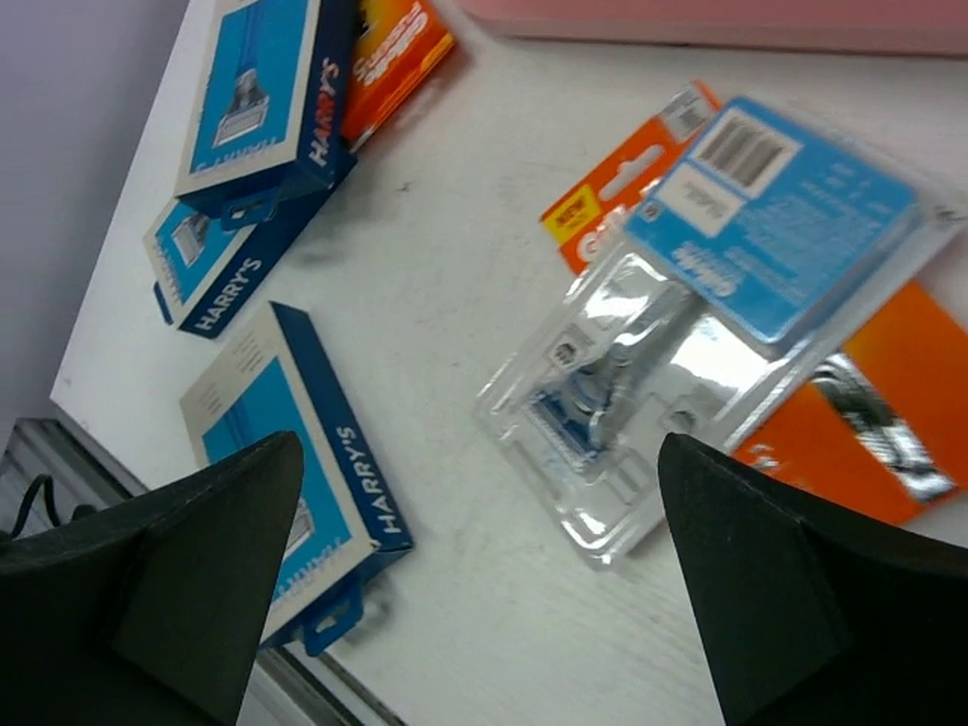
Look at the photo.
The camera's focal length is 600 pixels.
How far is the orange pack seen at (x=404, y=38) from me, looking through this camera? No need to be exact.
39 centimetres

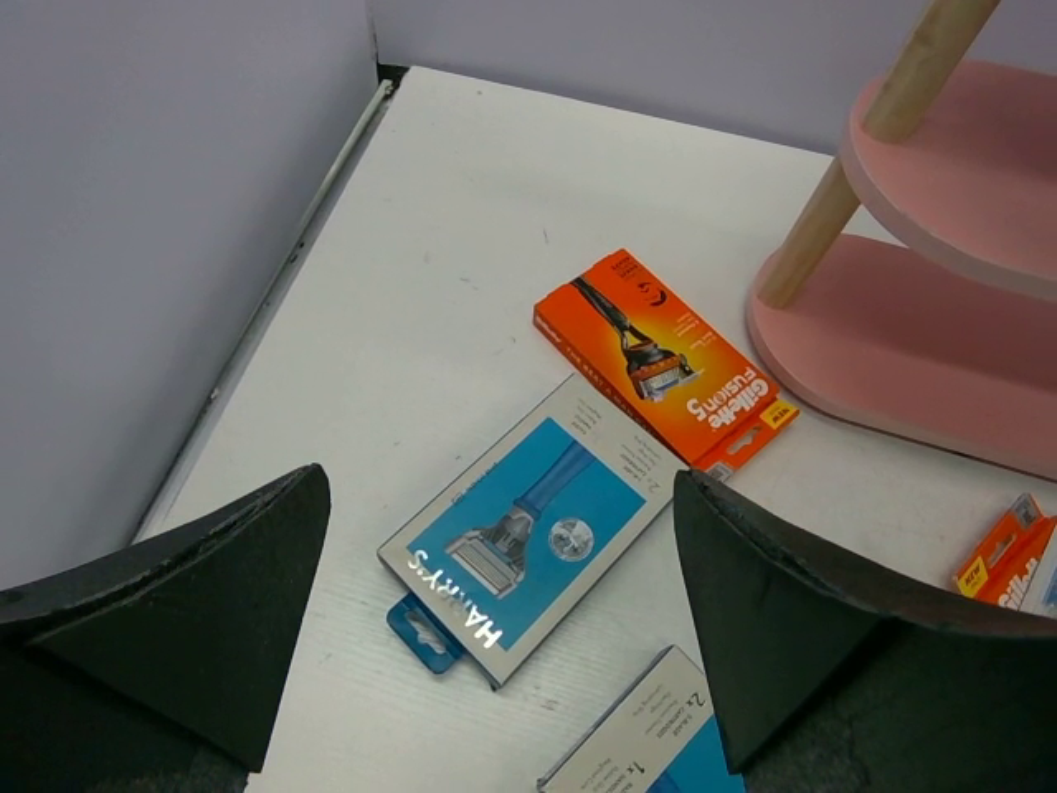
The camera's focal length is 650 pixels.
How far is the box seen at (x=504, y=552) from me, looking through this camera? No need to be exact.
41 centimetres

